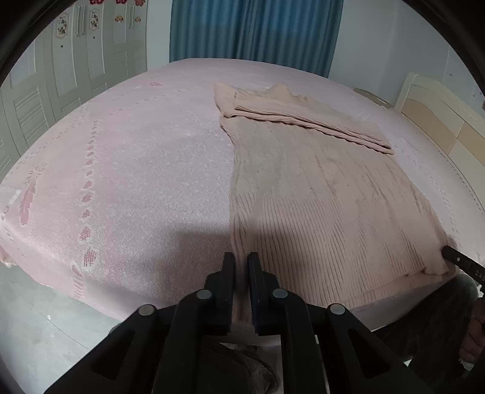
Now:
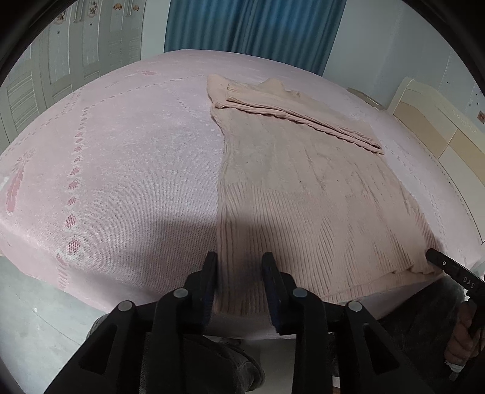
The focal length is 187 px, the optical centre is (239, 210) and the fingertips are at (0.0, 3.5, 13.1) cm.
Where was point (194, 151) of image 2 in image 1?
[205, 162]
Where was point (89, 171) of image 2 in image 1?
[102, 184]
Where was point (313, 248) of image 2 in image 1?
[324, 254]
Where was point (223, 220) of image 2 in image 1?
[236, 230]
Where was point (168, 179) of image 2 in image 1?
[180, 191]
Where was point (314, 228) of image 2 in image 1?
[325, 234]
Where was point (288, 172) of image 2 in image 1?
[298, 179]
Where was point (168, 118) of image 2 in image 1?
[178, 130]
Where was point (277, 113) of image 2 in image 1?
[285, 119]
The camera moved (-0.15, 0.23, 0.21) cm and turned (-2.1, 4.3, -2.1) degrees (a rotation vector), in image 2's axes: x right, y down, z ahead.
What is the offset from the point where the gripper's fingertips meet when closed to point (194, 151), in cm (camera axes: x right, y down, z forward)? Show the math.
Match in image 1: (205, 162)
Lens distortion: small
Corrected for the turn = (205, 162) rotated by (2.1, -4.3, 2.1) degrees = (192, 152)
Shift in x = 192 - 194 = -2 px, too small to triangulate
Depth by eye ≈ 19.7 cm
Right of the camera ≈ -5.0 cm
Down from the camera ≈ -6.6 cm
Offset = (right, down, depth) - fingertips = (-5.0, -6.6, 19.7) - (0.0, 3.5, 13.1) = (-5.0, -10.1, 6.6) cm
Would closing now pinch that exact spot? no
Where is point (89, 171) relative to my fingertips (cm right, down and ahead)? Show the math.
Match in image 1: (102, 184)
Lens distortion: too large to triangulate
Depth by eye ≈ 15.3 cm
Right of the camera ≈ -16.4 cm
Down from the camera ≈ -4.3 cm
Offset = (right, down, depth) - fingertips = (-16.4, -4.3, 15.3) - (0.0, 3.5, 13.1) = (-16.4, -7.8, 2.2) cm
Would closing now pinch that exact spot? no
